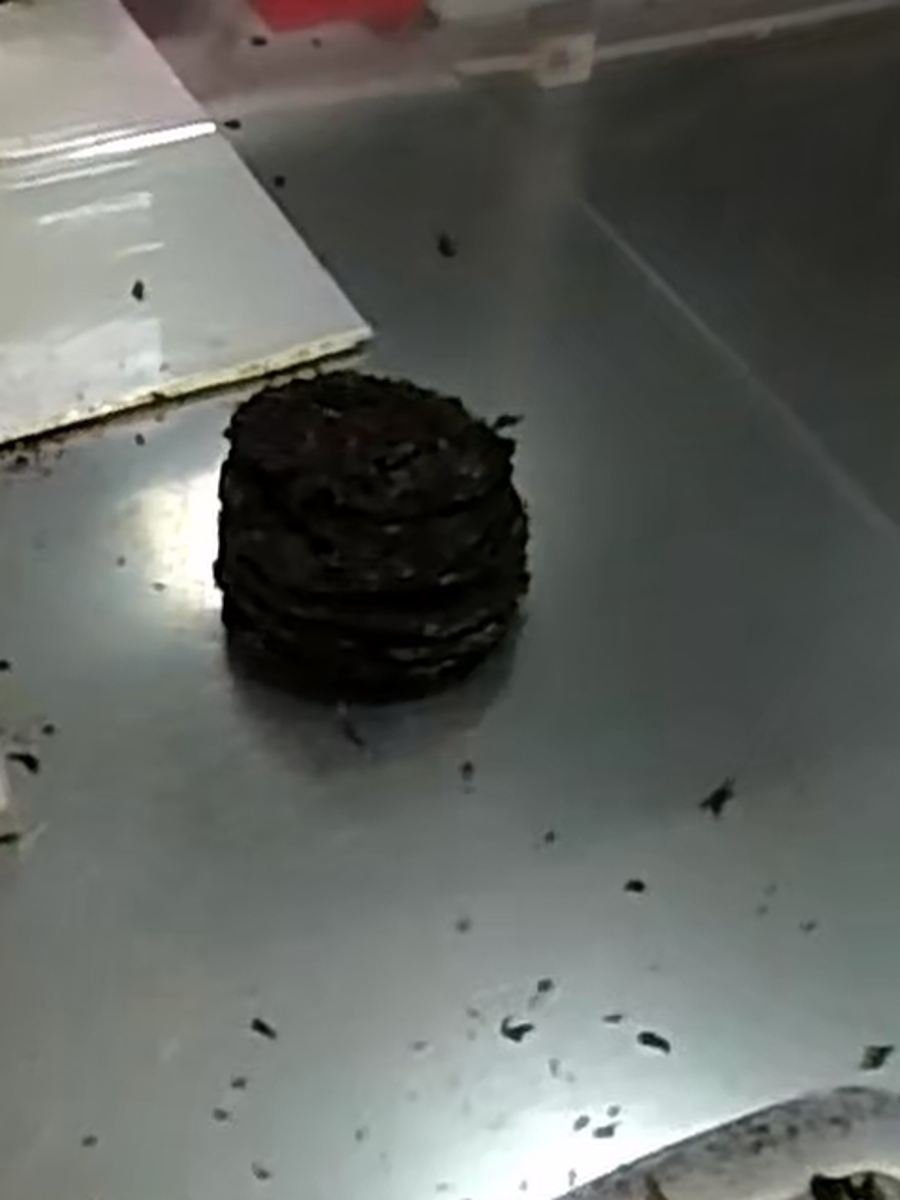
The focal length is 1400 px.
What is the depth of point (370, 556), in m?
0.895
